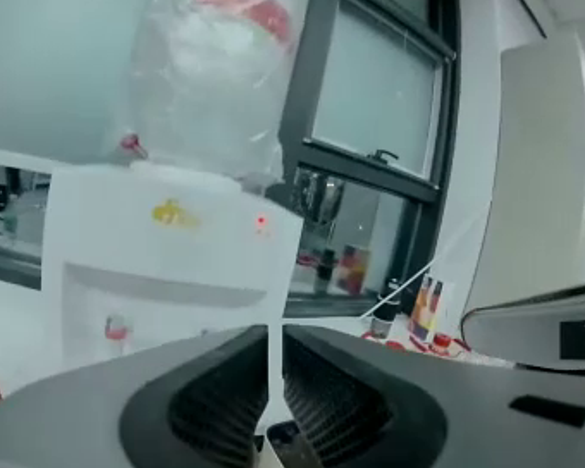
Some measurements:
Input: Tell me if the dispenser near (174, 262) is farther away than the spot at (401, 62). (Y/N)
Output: N.
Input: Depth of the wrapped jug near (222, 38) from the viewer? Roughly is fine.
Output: 260 mm.
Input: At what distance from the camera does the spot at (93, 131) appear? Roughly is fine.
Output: 668 mm.
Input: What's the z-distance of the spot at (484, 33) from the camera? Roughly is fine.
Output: 1007 mm.
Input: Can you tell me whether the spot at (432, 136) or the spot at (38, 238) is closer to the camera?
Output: The spot at (38, 238).
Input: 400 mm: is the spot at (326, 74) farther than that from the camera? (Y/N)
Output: Y.
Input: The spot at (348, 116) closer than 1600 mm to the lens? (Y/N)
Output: Y.
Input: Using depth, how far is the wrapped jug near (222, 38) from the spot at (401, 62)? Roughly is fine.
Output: 1221 mm.
